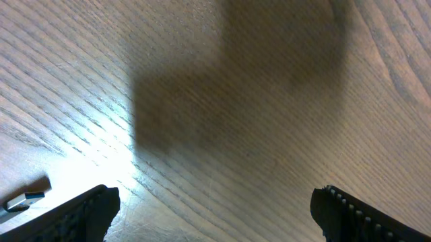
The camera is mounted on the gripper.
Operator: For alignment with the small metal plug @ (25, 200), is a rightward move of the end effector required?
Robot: no
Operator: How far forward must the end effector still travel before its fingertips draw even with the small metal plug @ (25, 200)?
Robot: around 1.1 inches
